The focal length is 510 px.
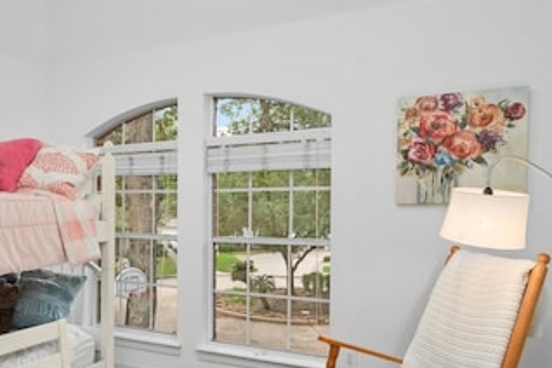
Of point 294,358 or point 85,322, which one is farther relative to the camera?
point 85,322

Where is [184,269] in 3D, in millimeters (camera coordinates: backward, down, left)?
(-3339, 579, 620)

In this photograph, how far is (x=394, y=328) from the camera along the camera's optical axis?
9.64 ft

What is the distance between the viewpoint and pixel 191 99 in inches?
133

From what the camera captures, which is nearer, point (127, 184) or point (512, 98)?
point (512, 98)

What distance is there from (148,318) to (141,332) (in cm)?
12

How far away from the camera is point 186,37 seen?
11.0 ft

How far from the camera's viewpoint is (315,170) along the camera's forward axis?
3.31 meters

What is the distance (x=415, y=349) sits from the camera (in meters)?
2.42

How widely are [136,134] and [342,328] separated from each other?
78.8 inches

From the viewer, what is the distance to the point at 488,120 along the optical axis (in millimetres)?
2820

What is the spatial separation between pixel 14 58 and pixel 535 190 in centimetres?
333

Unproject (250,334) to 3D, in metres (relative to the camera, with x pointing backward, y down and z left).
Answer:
(-3.43, 1.02, 0.18)

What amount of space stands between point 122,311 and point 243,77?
199cm

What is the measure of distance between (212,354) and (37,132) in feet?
6.96

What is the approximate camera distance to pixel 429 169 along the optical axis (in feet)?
9.51

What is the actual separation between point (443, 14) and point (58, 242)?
233 cm

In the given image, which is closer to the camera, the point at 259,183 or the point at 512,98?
the point at 512,98

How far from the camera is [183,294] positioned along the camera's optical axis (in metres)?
3.34

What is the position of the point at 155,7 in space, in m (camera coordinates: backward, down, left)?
(-3.25, -1.13, 0.79)

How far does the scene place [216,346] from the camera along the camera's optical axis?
3330 mm
